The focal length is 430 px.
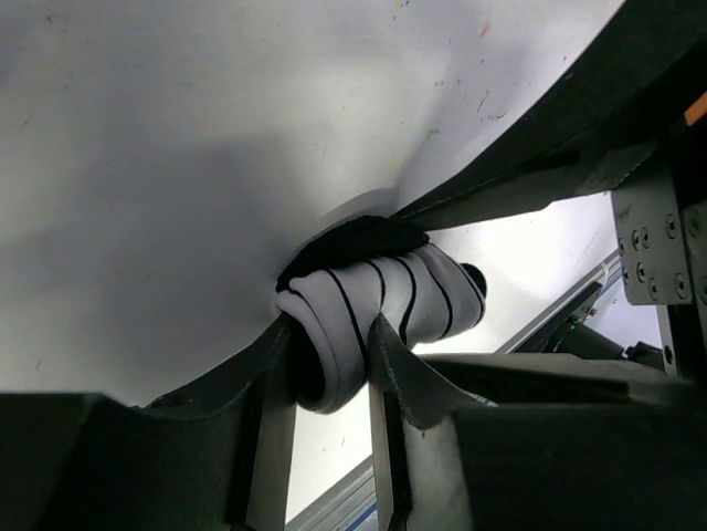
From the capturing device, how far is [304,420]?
0.201m

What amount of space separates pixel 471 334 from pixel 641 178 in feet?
0.632

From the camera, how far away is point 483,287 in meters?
0.177

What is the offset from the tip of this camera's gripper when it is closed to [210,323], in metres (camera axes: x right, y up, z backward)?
(-0.037, 0.001, 0.018)

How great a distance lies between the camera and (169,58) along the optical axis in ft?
0.287

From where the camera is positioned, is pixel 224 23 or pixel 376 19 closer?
pixel 224 23

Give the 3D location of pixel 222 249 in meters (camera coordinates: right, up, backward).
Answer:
(-0.036, 0.005, -0.121)

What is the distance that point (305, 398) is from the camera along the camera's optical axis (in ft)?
0.428

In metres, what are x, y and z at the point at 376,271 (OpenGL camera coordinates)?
(0.008, -0.001, -0.141)

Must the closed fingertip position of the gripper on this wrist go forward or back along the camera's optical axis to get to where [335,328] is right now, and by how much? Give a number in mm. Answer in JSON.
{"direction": "back", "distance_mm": 24}

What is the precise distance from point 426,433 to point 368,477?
0.283 meters

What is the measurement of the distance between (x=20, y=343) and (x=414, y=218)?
11.8cm

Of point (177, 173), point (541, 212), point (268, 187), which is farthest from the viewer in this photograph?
point (541, 212)

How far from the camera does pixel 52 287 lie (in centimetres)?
9.4

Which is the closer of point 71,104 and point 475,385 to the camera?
point 71,104

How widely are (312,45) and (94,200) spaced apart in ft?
0.207

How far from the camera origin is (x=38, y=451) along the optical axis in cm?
3.1

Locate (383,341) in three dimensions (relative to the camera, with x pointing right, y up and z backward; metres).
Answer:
(0.008, -0.019, -0.112)

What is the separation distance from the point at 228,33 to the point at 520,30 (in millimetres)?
124

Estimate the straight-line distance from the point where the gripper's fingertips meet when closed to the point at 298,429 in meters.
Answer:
0.081

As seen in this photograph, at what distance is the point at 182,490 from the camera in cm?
5.3

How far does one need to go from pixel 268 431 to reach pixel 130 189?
0.199 ft

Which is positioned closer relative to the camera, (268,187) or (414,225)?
(268,187)

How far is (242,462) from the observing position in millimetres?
69

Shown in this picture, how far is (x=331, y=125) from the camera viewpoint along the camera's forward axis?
4.92 inches

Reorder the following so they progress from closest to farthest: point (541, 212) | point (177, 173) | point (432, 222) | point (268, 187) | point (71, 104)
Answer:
point (71, 104) < point (177, 173) < point (268, 187) < point (432, 222) < point (541, 212)

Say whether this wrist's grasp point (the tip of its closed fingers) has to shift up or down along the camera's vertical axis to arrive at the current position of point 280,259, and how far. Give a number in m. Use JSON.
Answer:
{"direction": "up", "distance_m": 0.021}
